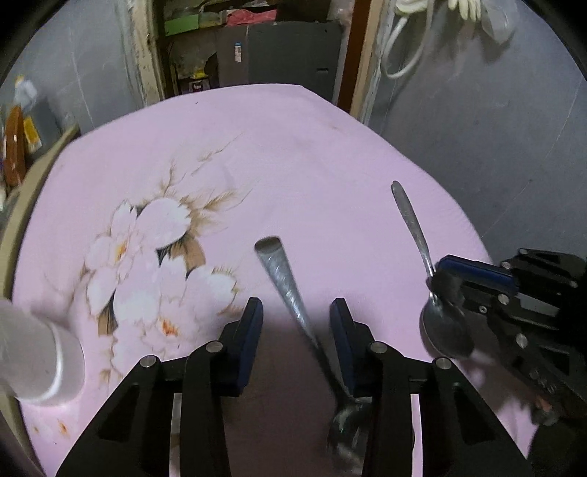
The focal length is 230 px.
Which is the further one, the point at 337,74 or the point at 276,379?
the point at 337,74

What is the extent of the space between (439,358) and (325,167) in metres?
0.169

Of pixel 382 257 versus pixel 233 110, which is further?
pixel 233 110

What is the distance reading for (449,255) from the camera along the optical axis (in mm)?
124

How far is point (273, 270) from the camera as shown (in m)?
0.134

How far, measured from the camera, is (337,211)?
161mm

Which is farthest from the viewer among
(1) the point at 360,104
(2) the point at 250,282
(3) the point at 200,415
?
(1) the point at 360,104

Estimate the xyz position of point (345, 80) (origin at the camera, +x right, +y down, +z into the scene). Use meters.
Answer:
(0.203, -0.673, 0.707)

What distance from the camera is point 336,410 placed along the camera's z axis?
0.302 feet

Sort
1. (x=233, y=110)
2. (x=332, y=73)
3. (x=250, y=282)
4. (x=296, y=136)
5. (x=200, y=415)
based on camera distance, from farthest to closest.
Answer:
1. (x=332, y=73)
2. (x=233, y=110)
3. (x=296, y=136)
4. (x=250, y=282)
5. (x=200, y=415)

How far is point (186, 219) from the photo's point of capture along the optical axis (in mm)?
149

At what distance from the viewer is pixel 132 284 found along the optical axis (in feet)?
0.384

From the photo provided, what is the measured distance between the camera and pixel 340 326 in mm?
98

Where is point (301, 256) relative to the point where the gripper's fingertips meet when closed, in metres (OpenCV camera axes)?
(0.004, -0.029, 0.010)

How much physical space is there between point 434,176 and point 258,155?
0.762m

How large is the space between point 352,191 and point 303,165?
49 mm

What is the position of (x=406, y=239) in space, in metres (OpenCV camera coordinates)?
(0.082, -0.006, 0.152)

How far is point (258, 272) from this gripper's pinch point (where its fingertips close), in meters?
0.029

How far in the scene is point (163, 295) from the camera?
117mm

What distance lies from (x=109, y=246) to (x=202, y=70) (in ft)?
5.665

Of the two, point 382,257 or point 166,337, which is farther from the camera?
point 382,257

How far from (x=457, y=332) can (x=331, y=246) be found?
10.3cm

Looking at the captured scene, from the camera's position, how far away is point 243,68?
0.743 metres

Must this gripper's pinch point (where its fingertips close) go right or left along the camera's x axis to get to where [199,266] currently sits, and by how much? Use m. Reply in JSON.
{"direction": "left", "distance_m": 0.059}

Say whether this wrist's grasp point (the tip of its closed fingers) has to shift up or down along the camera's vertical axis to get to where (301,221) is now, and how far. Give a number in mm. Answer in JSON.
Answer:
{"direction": "up", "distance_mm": 53}

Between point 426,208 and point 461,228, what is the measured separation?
4.0 cm

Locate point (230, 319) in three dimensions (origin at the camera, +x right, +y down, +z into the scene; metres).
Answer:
(-0.035, 0.039, 0.116)
